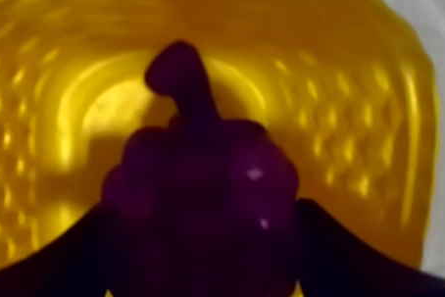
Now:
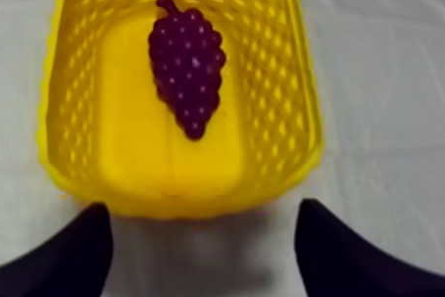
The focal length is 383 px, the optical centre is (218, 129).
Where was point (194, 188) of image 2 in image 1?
out of view
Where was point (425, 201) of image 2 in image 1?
out of view
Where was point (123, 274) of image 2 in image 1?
out of view
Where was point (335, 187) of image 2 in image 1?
out of view
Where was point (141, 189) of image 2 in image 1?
out of view
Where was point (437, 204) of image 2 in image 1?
out of view
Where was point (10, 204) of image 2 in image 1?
out of view
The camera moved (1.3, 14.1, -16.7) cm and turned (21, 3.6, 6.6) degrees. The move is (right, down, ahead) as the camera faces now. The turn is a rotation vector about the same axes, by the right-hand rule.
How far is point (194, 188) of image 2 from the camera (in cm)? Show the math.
In image 1: out of view, so can't triangulate
Estimated depth: about 31.8 cm
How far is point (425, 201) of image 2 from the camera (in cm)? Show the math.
In image 1: out of view, so can't triangulate
Estimated depth: about 35.3 cm
